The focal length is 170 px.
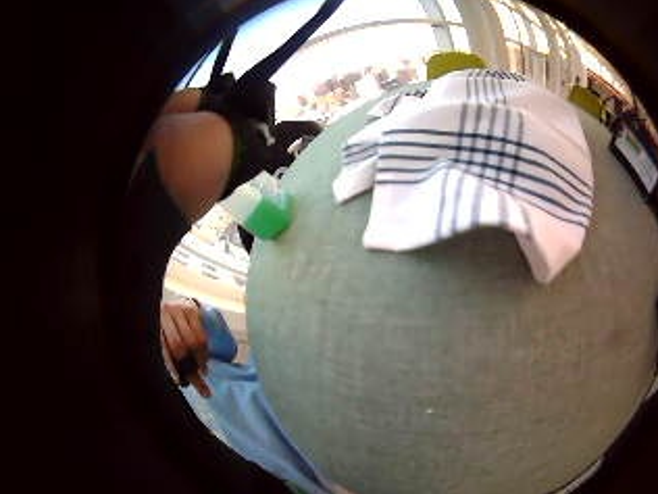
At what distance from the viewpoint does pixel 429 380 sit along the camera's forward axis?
0.063m

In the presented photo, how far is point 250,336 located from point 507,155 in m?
0.302

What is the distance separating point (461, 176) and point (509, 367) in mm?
121

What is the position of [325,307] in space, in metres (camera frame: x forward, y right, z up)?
(0.119, -0.004, -0.043)

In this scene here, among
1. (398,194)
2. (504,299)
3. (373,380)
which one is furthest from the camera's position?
(398,194)

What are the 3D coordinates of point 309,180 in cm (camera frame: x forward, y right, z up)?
(24.2, -3.4, 9.6)

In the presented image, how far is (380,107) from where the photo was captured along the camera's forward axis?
0.209 m

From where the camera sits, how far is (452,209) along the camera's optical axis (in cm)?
7.2

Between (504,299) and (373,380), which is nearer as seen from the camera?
(504,299)

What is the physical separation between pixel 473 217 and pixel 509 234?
0.039 m

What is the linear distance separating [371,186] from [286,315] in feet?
0.447

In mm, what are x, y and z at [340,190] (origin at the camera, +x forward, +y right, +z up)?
(159, 9, 53)

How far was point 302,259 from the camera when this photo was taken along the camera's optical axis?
15.9cm

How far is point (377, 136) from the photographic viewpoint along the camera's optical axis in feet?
0.469

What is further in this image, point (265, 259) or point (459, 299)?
point (265, 259)

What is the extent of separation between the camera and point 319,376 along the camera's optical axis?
0.324 ft

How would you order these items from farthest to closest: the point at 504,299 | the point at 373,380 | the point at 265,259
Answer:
the point at 265,259
the point at 373,380
the point at 504,299

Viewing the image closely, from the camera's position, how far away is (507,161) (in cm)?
6.1

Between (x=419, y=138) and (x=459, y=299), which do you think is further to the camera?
(x=419, y=138)

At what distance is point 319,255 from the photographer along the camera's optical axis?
0.146 meters

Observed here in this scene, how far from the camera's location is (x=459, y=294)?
0.072m

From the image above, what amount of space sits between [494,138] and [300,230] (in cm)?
19.6

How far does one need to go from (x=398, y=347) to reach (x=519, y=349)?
7.3cm
